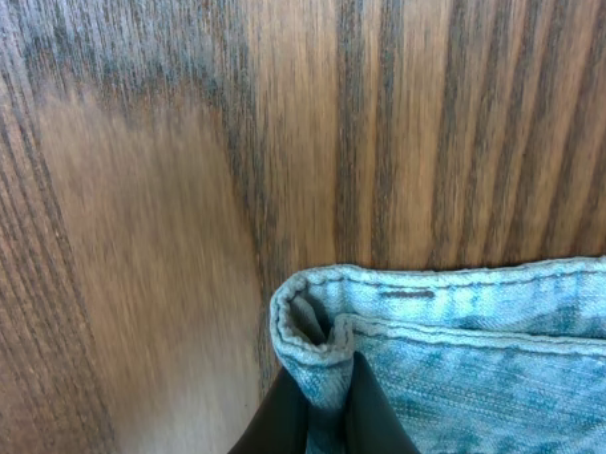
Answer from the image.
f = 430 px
Question: Estimate the real-world distance between the spot at (504,340) and the shorts @ (542,356). Report lengths in millimetres.
Answer: ~10 mm.

Question: From the camera, how far is the shorts @ (542,356) in millimetres?
Answer: ~94 mm.

Question: Estimate how far from the lens the spot at (522,368) is. Report lengths in millimetres.
Answer: ~95 mm.

Question: Give me the depth of the spot at (384,5). Report lengths in millimetres.
Answer: ~78 mm.

Question: How far off is the spot at (504,340) from whoever took this picture in millimetres?
Answer: ~93 mm.

Question: What's the camera depth reading for the spot at (71,113) in millimetres?
Answer: ~87 mm.

